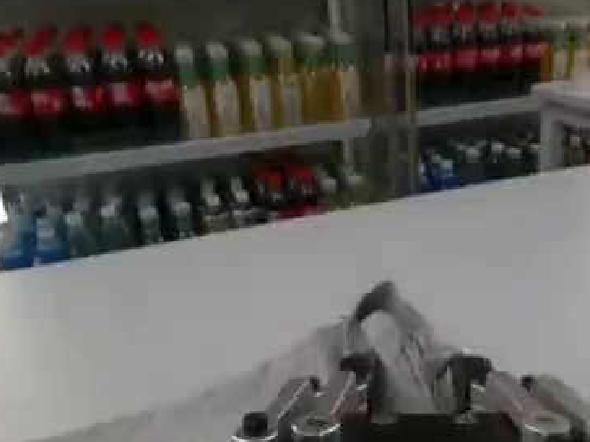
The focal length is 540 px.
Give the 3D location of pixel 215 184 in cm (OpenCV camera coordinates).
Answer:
(-19.7, -9.4, 143.9)

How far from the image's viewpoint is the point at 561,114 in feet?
3.867

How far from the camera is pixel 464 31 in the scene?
133.9 cm

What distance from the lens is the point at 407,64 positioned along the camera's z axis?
3.879ft

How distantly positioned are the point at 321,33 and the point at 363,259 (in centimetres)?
99.7

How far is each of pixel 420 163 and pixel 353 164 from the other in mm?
216

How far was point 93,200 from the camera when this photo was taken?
138.5 centimetres

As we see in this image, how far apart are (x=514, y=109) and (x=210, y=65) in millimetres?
795

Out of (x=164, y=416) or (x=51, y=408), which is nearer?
(x=164, y=416)

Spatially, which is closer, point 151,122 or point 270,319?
point 270,319

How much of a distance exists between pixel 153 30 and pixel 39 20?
309mm

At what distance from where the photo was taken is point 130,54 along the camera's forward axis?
1229 mm

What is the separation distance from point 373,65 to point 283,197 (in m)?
0.381

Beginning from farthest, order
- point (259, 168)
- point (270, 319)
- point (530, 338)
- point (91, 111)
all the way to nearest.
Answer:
point (259, 168), point (91, 111), point (270, 319), point (530, 338)

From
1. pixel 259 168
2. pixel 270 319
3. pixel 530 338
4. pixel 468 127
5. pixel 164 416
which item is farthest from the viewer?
pixel 468 127

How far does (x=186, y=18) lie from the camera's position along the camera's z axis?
59.04 inches

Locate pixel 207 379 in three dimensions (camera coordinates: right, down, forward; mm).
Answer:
(-53, 99, 344)

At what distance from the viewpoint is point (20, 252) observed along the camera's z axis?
126.8 cm

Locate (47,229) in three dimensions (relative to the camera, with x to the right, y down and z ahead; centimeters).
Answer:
(-53.2, 2.1, 127.9)

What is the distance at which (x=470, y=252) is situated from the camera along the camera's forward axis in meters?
0.459

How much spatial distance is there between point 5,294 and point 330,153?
117.9 cm

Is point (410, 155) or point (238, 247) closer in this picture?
point (238, 247)

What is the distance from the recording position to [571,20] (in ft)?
4.643
